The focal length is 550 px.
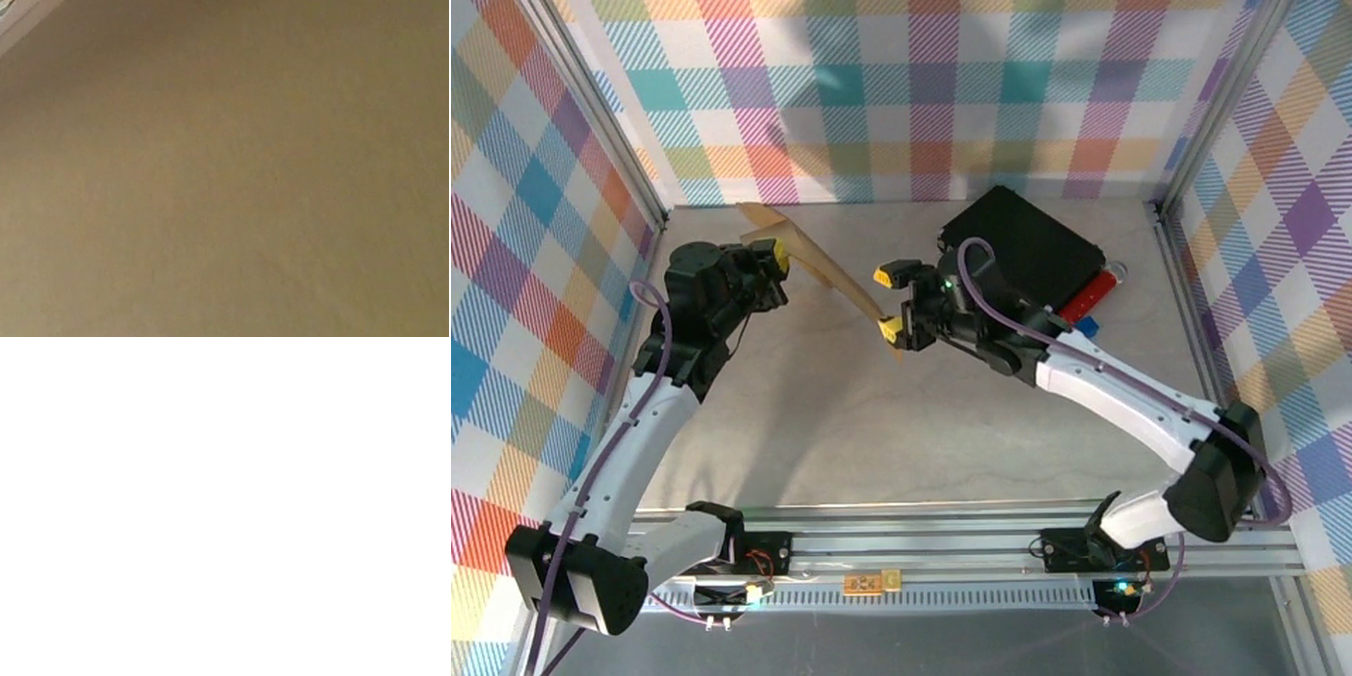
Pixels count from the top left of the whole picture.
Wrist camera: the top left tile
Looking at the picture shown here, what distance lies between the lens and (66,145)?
0.601 ft

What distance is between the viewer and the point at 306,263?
118mm

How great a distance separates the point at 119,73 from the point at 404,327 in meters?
0.121

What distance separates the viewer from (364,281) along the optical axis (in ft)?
0.363

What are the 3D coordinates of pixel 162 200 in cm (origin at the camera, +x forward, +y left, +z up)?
(14.9, 1.7, -0.9)

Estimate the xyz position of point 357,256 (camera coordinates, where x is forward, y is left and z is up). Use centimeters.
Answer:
(11.4, -2.6, -1.8)

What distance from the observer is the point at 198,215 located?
5.51 inches

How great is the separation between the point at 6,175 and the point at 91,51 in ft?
0.183

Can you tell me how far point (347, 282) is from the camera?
112mm

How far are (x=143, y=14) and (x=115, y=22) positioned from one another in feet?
0.043

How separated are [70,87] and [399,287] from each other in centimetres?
13.6

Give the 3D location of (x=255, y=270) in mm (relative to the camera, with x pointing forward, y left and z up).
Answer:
(124, -7, -23)

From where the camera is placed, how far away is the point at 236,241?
13.0 cm

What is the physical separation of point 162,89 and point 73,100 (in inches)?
1.65

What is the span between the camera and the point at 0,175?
0.198 m

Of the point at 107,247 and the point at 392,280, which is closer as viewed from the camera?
the point at 392,280

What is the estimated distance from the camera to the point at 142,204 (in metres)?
0.152

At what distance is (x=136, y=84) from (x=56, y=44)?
57mm

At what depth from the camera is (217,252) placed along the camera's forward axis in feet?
0.432
